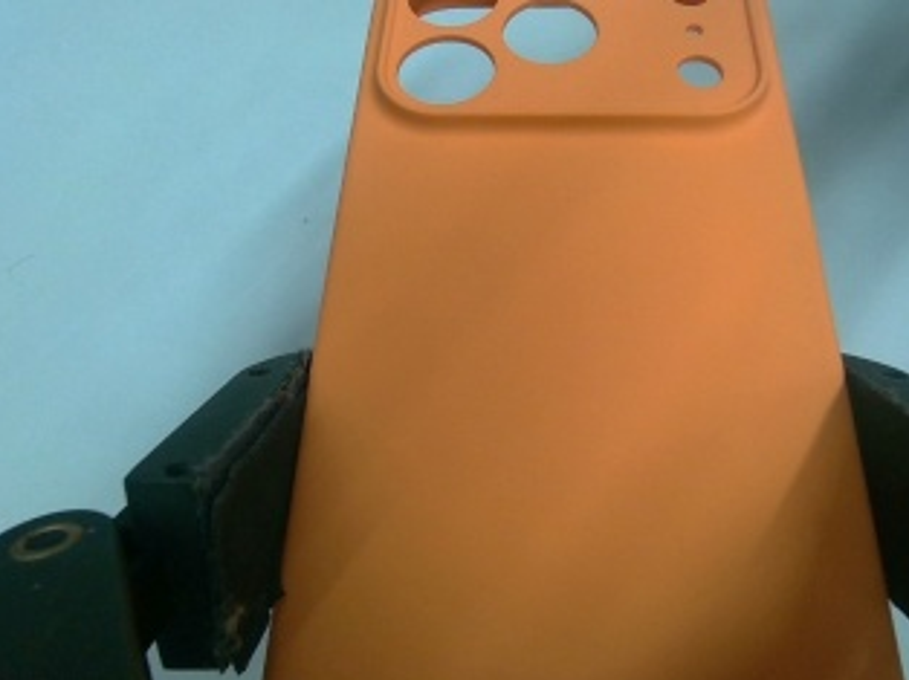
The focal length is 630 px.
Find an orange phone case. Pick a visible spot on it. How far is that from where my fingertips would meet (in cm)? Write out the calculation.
Where the fingertips would meet: pixel (566, 383), depth: about 11.2 cm
Orange phone case: pixel (580, 528), depth: about 6.7 cm
Ahead = object depth - fingertip depth = 6.7 - 11.2 = -4.5 cm
Right of the fingertips: about -0.3 cm
Down from the fingertips: about 1.3 cm
Distance = sqrt(ahead^2 + right^2 + down^2) = sqrt((-4.5)^2 + (-0.3)^2 + 1.3^2) = 4.7 cm
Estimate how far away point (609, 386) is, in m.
0.07
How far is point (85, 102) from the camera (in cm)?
18.9
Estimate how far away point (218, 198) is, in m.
0.18
